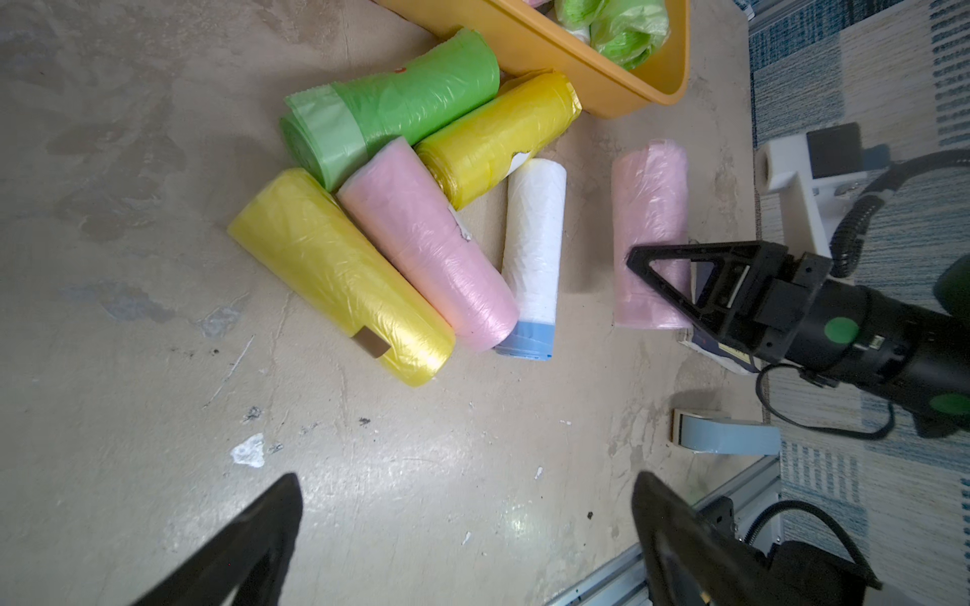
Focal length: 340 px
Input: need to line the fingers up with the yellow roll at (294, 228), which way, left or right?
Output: I'd say left.
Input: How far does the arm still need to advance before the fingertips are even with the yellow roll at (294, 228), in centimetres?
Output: Roughly 9.9 centimetres.
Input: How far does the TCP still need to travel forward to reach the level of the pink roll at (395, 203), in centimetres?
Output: It's 12.7 centimetres.
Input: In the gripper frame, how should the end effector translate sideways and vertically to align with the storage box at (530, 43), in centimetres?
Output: Go 4.3 centimetres right and 12.7 centimetres up.
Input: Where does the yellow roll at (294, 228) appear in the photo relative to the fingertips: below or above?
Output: In the photo, the yellow roll at (294, 228) is above the fingertips.
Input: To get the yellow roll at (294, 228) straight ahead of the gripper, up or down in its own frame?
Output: Move the gripper up.
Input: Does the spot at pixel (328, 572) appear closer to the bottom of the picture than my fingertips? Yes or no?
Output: Yes.
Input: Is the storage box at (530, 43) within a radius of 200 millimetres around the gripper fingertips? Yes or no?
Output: no
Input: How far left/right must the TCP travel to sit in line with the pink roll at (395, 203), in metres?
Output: About 0.040 metres left.
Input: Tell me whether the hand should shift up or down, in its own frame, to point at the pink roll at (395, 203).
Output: You'd move up.
